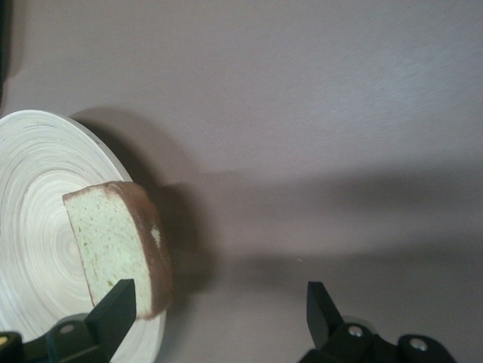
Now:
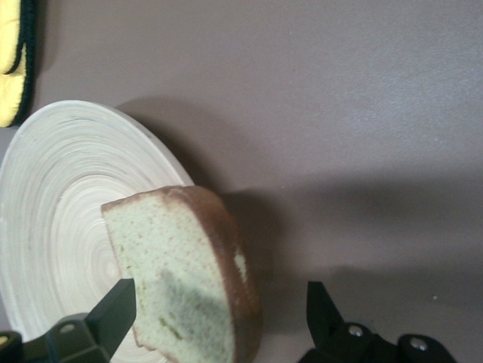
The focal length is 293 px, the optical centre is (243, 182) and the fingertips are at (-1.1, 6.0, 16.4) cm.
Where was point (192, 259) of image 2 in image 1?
[125, 233]
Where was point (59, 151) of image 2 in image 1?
[25, 150]
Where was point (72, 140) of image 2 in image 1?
[37, 141]
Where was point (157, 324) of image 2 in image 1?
[106, 286]
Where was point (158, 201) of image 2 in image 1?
[102, 192]
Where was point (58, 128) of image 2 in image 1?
[24, 131]
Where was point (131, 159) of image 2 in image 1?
[86, 159]
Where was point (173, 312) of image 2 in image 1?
[115, 274]
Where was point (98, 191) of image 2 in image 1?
[60, 184]
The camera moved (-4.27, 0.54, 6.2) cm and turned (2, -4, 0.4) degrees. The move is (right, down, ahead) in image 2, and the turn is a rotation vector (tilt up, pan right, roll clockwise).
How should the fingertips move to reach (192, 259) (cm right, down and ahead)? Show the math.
Same point in image 1: (125, 233)
Lens distortion: small
With the camera's turn undone = (125, 233) rotated by (-2, 4, -0.4) degrees = (148, 243)
Parallax in x = 148 - 192 = -44 px
Pixels from centre = 148 - 243 = -95 px
Depth = (focal length * move right - pixels from centre * move ahead) / parallax = (293 * (-4.27) - (-95) * 6.2) / (-44) = (-1251.11 - (-589)) / (-44) = -662.11 / (-44) = 15.0 cm
Right of the camera = (x - centre x) * depth / focal length = (192 - 243) * 15.0 / 293 = -2.6 cm
Down from the camera = (y - centre y) * depth / focal length = (259 - 182) * 15.0 / 293 = 3.9 cm
From the fingertips = (right, down, depth) - fingertips = (-2.6, 3.9, 15.0) - (-1.1, 6.0, 16.4) = (-1.5, -2.1, -1.4) cm
Between the fingers? no
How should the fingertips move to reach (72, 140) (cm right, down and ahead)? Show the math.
Same point in image 1: (37, 141)
Lens distortion: small
With the camera's turn undone = (37, 141) rotated by (-2, 4, -0.4) degrees = (67, 154)
Parallax in y = 154 - 140 = 14 px
Pixels from centre = 154 - 182 = -28 px
Depth = (focal length * move down - pixels from centre * move ahead) / parallax = (293 * 0.54 - (-28) * 6.2) / 14 = (158.22 - (-173.6)) / 14 = 331.82 / 14 = 23.7 cm
Right of the camera = (x - centre x) * depth / focal length = (72 - 243) * 23.7 / 293 = -13.8 cm
Down from the camera = (y - centre y) * depth / focal length = (140 - 182) * 23.7 / 293 = -3.4 cm
From the fingertips = (right, down, depth) - fingertips = (-13.8, -3.4, 23.7) - (-1.1, 6.0, 16.4) = (-12.7, -9.4, 7.3) cm
Between the fingers? no
